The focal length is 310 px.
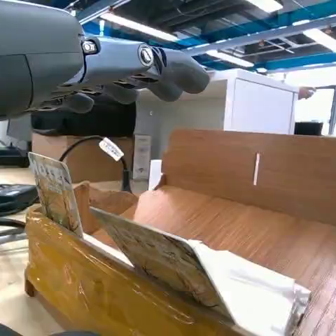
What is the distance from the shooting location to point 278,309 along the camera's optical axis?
0.162 meters

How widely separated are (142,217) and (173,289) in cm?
15.2

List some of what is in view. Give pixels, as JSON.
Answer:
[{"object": "box wall", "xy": [289, 175]}]

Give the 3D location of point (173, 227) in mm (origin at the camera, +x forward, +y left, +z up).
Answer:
(261, -4, -51)

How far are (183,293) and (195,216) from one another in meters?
0.138

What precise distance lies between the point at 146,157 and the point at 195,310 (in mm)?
722

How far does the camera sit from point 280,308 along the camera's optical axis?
16.3cm

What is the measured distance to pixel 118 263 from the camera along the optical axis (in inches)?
6.13

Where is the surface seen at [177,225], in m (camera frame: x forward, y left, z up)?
(0.262, -0.007, -0.048)

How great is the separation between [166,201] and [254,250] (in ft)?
0.336

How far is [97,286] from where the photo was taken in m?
0.166

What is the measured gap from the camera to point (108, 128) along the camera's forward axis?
78.6 centimetres

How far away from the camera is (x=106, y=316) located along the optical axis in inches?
6.38

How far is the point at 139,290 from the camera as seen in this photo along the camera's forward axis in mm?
144

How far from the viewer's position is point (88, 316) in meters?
0.174
